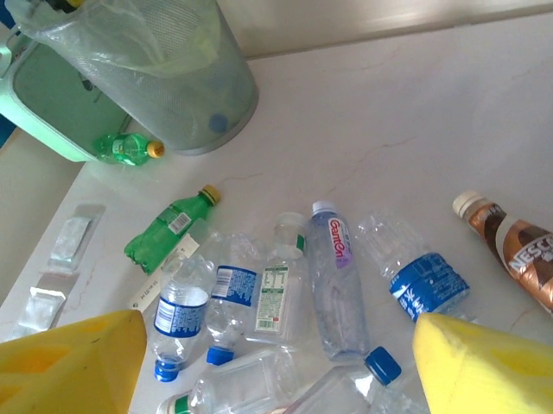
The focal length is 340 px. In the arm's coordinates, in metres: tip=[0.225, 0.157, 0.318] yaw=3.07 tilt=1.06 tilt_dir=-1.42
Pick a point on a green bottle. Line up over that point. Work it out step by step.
Green bottle: at (149, 249)
Going straight down, the gripper lands at: (391, 390)
Error right in the picture: about -0.293 m
Error up in the picture: about 0.176 m
Picture right, in the arm's axes = (cos(yaw), sin(yaw)) = (cos(3.07), sin(3.07)) = (-0.997, 0.072)
Picture up, in the arm's axes = (-sin(yaw), cos(yaw)) = (-0.072, -0.997)
Move = error right * picture right + error up * picture up = -0.293 * (-0.997, 0.072) + 0.176 * (-0.072, -0.997) = (0.279, -0.197) m
New position = tip + move = (0.225, 0.157) + (0.279, -0.197) = (0.504, -0.040) m
Length of the move = sqrt(0.279^2 + (-0.197)^2) = 0.342 m
Lined up already (within 0.02 m)? 0.342 >= 0.02, so no
